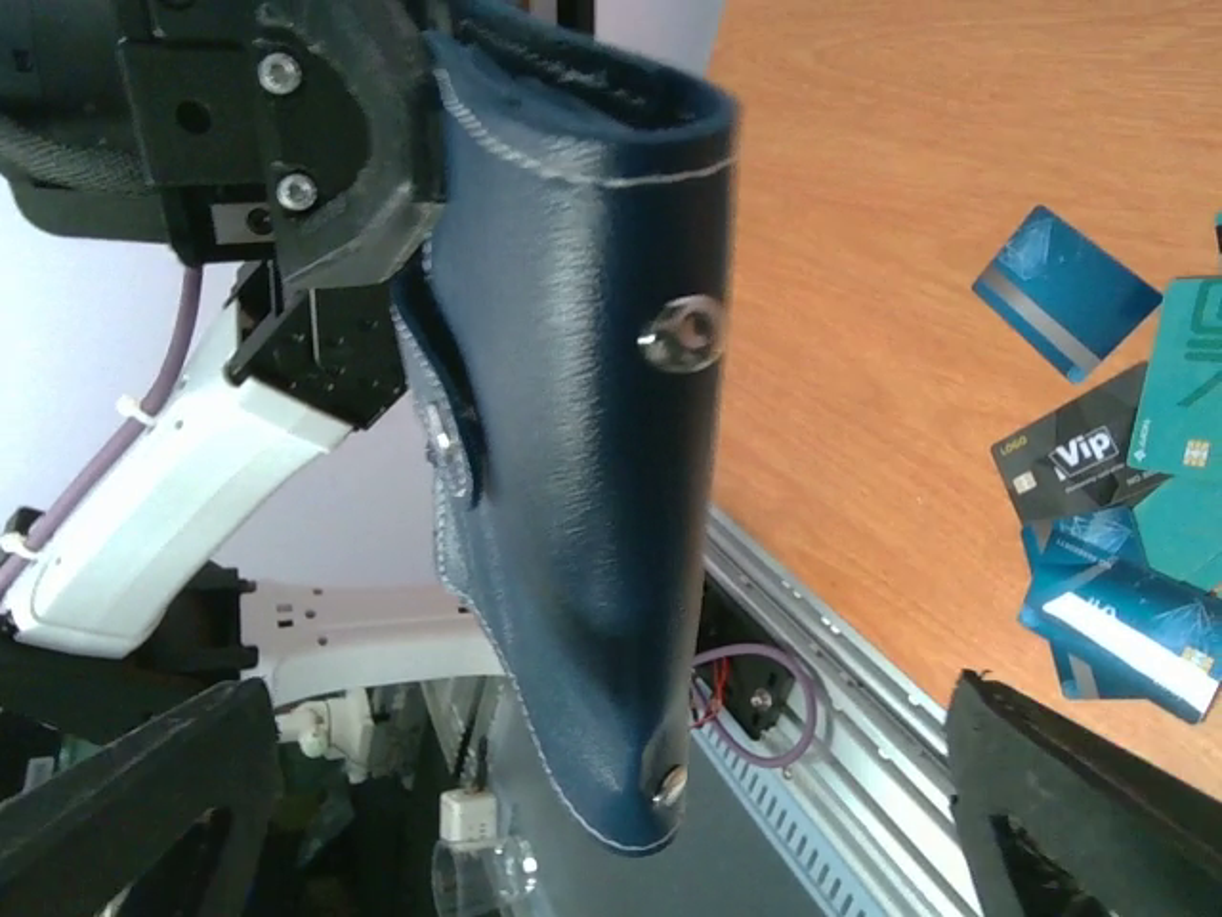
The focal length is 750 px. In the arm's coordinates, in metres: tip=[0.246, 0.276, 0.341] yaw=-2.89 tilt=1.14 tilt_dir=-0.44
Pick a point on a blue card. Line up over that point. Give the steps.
Blue card: at (1054, 285)
Where the gripper would land: (610, 719)
Gap right in the picture ≈ -0.109 m (as if seen from straight overhead; perspective puts the point's pixel right of the landing spot)
Gap up in the picture ≈ 0.167 m
Picture right, in the arm's axes = (cos(yaw), sin(yaw)) = (cos(-2.89), sin(-2.89)) = (-0.969, -0.249)
Picture up, in the arm's axes = (-sin(yaw), cos(yaw)) = (0.249, -0.969)
Move = gap right × picture right + gap up × picture up = -0.109 × (-0.969, -0.249) + 0.167 × (0.249, -0.969) = (0.147, -0.135) m
Goal = tip + move = (0.246, 0.276) + (0.147, -0.135) = (0.393, 0.141) m
Distance to move = √(0.147² + (-0.135)²) = 0.200 m
Lined up already (within 0.02 m)? 0.200 ≥ 0.02, so no
